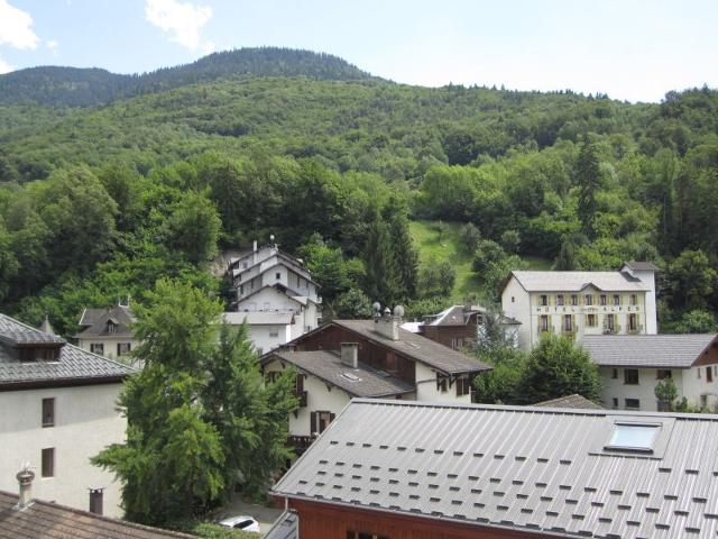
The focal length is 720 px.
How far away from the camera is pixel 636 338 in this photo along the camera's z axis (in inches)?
1812

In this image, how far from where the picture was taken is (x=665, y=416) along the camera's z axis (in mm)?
13117

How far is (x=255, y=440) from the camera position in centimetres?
2491

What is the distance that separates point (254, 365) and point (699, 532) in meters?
18.5

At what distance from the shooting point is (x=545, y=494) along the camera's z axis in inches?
461

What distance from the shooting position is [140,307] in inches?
1013

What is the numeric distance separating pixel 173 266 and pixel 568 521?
6856cm

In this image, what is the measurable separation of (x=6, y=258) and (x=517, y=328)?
51753mm

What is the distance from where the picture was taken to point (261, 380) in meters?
27.3

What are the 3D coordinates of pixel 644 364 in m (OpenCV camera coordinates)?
(17.02, 5.65, 43.00)

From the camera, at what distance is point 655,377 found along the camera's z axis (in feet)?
141

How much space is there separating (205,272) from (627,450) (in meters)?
68.0

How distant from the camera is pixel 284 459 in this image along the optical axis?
87.2 ft

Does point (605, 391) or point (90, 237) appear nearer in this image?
point (605, 391)

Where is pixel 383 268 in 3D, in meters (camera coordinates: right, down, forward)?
(2.51, -0.06, 75.06)

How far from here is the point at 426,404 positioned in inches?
610

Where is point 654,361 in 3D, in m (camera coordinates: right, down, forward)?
(17.58, 5.44, 42.91)

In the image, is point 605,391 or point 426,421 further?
point 605,391

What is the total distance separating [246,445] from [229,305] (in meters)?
48.6

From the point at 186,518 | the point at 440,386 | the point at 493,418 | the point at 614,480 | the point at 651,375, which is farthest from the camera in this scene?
the point at 651,375

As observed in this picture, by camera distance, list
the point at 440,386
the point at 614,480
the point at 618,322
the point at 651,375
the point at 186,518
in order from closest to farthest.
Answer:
the point at 614,480 < the point at 186,518 < the point at 440,386 < the point at 651,375 < the point at 618,322

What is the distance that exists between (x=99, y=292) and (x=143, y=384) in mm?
50603

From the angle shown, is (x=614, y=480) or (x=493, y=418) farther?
(x=493, y=418)
